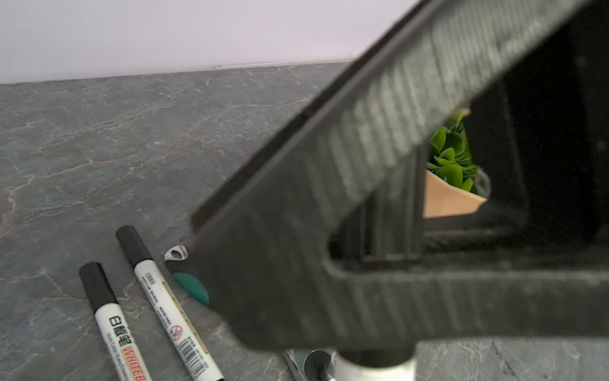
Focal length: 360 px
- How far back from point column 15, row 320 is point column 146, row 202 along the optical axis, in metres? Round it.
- approx. 0.08 metres
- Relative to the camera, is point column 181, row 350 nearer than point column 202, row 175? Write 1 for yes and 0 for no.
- 1
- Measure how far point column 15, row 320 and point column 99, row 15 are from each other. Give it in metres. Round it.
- approx. 0.30 metres
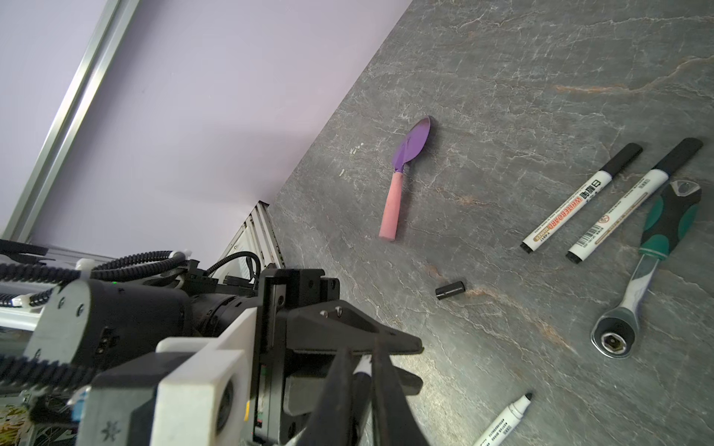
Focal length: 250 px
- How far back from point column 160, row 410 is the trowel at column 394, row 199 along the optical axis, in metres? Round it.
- approx. 0.30 metres
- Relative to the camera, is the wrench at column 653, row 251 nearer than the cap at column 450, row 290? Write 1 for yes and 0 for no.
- 1
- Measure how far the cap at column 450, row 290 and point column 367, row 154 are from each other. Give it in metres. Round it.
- approx. 0.29 metres
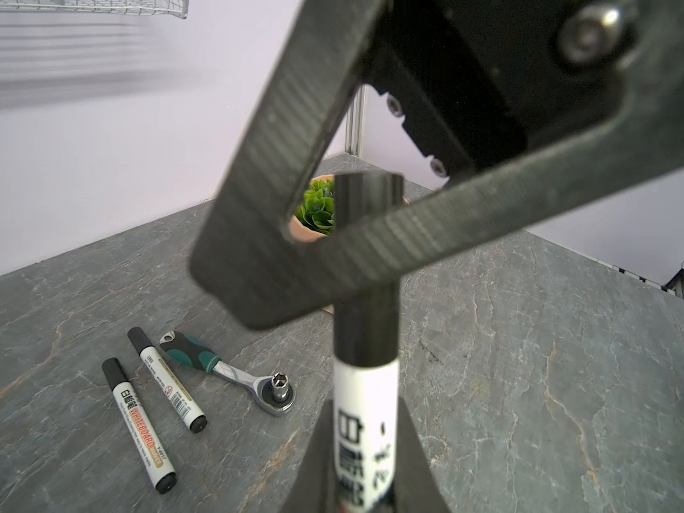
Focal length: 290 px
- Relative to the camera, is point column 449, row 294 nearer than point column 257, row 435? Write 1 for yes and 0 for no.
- 0
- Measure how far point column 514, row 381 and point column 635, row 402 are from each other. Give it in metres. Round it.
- approx. 0.13 metres
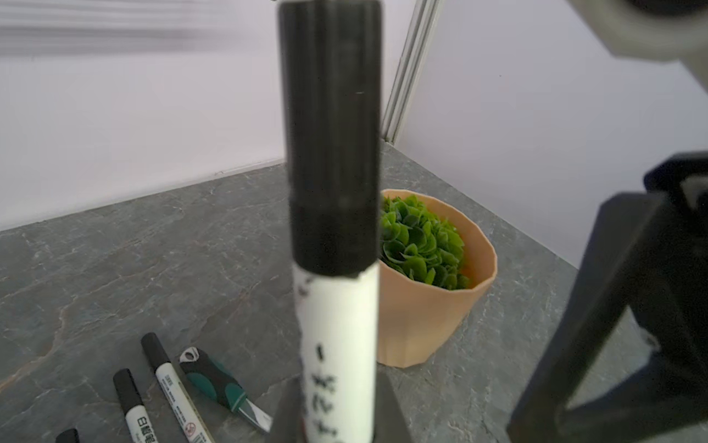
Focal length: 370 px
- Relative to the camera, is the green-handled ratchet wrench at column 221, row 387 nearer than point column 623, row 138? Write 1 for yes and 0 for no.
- 1
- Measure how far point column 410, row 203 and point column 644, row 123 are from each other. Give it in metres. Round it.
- approx. 0.41 metres
